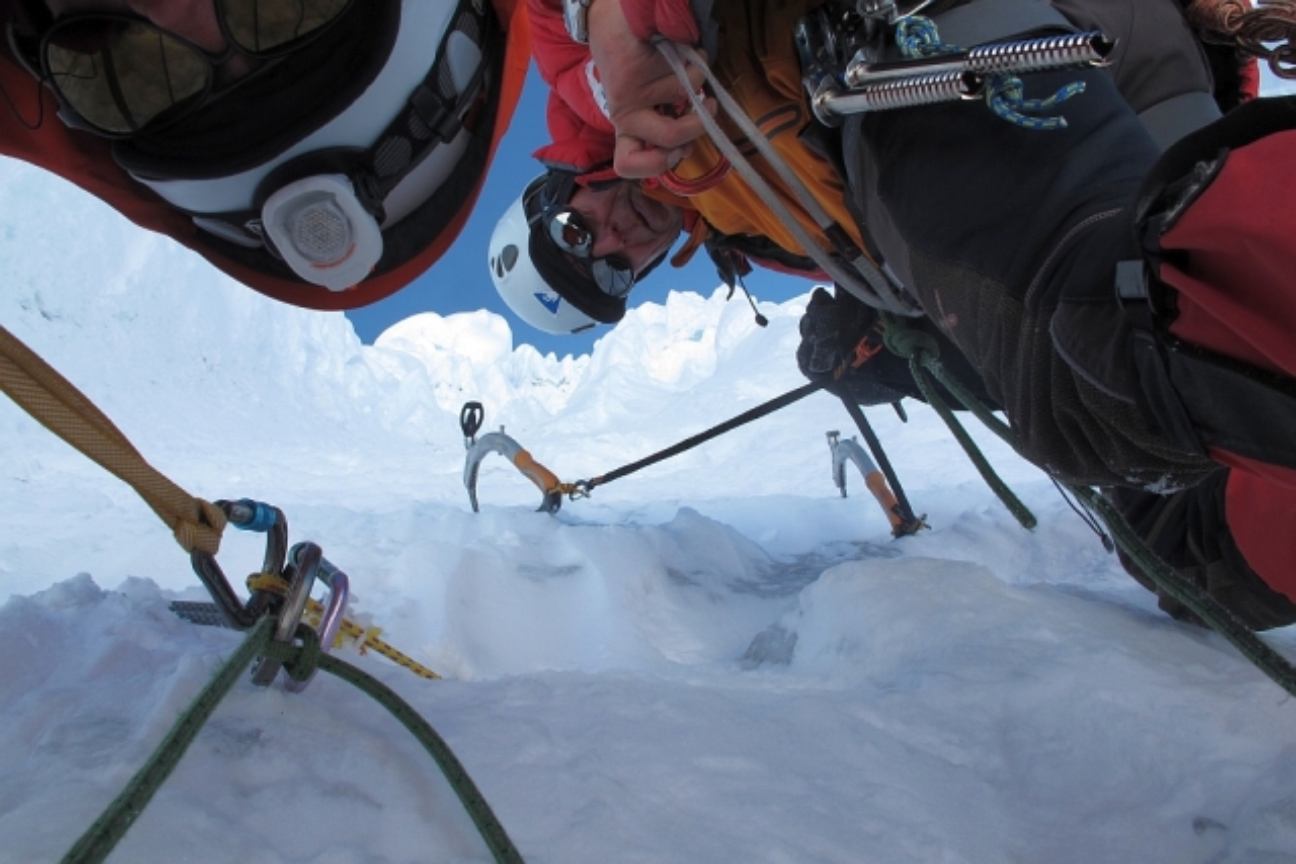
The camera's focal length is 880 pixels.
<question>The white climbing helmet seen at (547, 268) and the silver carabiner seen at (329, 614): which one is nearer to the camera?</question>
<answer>silver carabiner</answer>
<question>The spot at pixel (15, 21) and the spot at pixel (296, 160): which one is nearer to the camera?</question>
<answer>spot at pixel (15, 21)</answer>
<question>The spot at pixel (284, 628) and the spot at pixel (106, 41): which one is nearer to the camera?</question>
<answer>spot at pixel (284, 628)</answer>
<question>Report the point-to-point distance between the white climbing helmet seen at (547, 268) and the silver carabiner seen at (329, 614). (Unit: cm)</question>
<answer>92.4</answer>
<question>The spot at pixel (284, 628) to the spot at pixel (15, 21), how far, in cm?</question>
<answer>53.0</answer>
